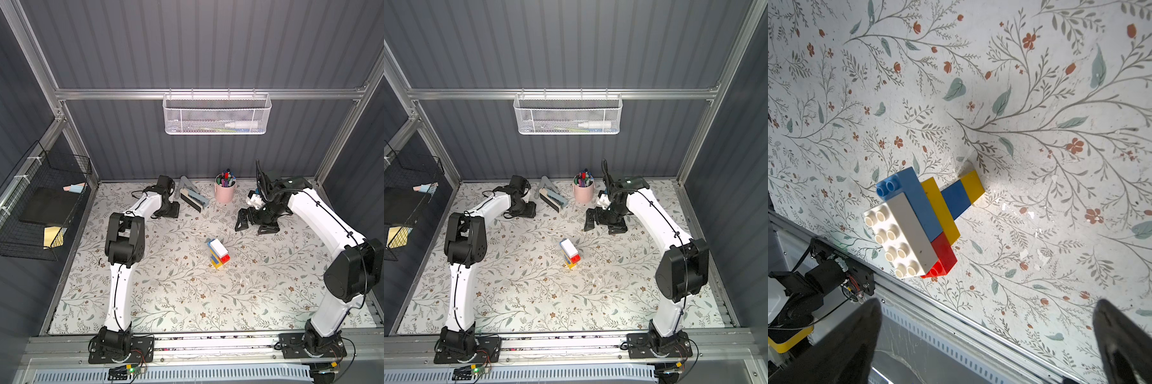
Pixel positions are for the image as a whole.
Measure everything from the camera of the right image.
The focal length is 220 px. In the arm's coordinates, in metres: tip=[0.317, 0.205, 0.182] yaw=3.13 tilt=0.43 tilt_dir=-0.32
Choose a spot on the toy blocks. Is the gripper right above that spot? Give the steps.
Toy blocks: at (920, 219)
Spot straight below the gripper: (1052, 186)
Error right in the picture ~ -0.094 m
Error up in the picture ~ -0.007 m
Picture right, in the arm's axes = (cos(yaw), sin(yaw)) = (cos(3.13), sin(3.13)) = (-1.000, 0.012)
Picture up, in the arm's axes = (-sin(yaw), cos(yaw)) = (-0.012, -1.000)
Move = error right * picture right + error up * picture up = -0.094 * (-1.000, 0.012) + (-0.007) * (-0.012, -1.000) = (0.094, 0.006) m
Goal = tip + move = (0.317, 0.205) + (0.094, 0.006) = (0.411, 0.211) m
Distance to move = sqrt(0.094**2 + 0.006**2) = 0.094 m
Lined up (within 0.02 m)? 0.094 >= 0.02, so no
